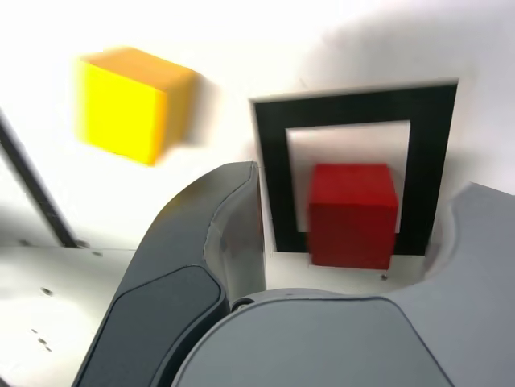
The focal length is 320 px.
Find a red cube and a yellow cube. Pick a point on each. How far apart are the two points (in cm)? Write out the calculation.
Red cube: at (352, 197), depth: about 14.4 cm
Yellow cube: at (137, 94), depth: about 13.3 cm
Offset across the image: about 10.5 cm
Depth offset = 14.4 - 13.3 = 1.1 cm
Total distance = sqrt(offset across the image^2 + depth offset^2) = sqrt(10.5^2 + 1.1^2) = 10.6 cm
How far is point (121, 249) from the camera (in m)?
0.254
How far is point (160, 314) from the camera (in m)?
0.066
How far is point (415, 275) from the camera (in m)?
0.205
